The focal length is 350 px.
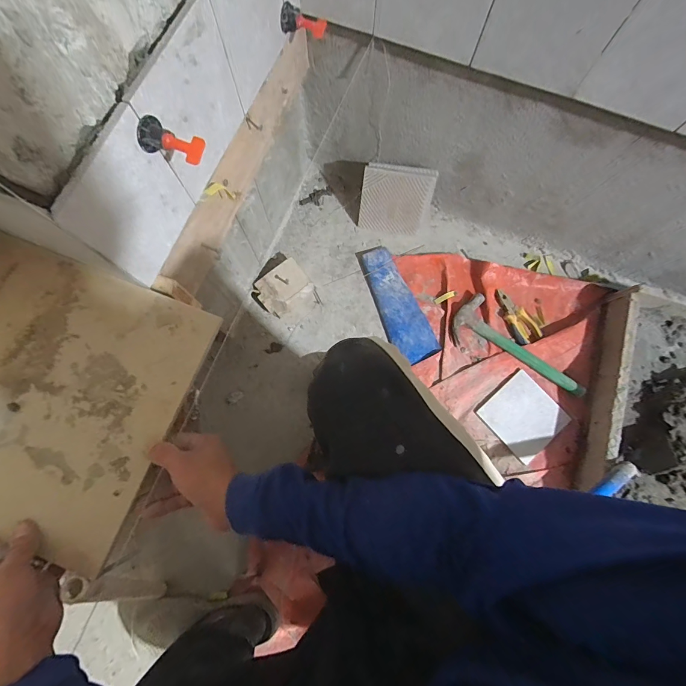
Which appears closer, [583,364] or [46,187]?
[46,187]

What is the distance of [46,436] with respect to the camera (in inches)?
14.98

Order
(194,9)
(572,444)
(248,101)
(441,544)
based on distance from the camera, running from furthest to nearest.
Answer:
1. (572,444)
2. (248,101)
3. (194,9)
4. (441,544)

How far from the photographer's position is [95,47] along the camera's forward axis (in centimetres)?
28.6

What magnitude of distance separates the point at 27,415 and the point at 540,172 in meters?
0.88

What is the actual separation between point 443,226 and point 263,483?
74.0 cm

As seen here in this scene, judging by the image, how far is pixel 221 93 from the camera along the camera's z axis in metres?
0.42

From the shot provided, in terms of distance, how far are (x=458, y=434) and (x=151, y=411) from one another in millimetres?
331

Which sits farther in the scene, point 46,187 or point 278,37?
point 278,37

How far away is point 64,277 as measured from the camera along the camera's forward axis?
1.372 feet

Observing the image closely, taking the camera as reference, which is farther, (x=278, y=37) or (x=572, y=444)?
(x=572, y=444)

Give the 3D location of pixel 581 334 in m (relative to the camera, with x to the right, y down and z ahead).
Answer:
(0.529, -0.019, 0.773)

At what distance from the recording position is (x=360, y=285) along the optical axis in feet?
2.75

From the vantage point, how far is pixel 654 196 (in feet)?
1.99

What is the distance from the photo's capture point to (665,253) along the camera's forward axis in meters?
0.72

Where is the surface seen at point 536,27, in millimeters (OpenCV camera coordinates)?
(241, -393, 435)

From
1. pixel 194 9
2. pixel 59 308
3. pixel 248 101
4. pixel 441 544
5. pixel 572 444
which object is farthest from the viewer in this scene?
pixel 572 444

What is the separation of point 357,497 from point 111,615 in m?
0.74

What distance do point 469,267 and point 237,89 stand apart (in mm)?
598

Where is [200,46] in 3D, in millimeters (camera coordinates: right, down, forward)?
(-148, -308, 362)

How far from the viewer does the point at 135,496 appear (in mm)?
375

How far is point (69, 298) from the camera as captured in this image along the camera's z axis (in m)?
0.41

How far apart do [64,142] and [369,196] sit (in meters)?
0.59
